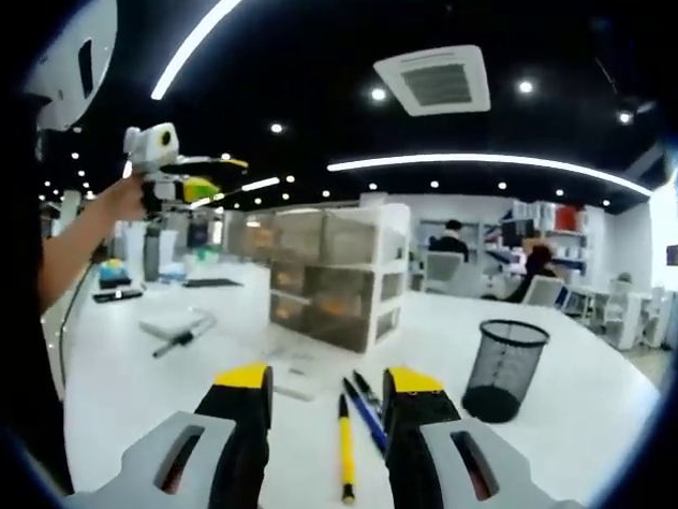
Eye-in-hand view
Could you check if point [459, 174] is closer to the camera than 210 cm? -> No
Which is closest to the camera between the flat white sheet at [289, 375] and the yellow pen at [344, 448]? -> The yellow pen
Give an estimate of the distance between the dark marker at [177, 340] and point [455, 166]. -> 499 cm
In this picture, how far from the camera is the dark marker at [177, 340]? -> 28 cm
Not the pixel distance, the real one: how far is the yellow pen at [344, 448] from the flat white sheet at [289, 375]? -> 13 cm
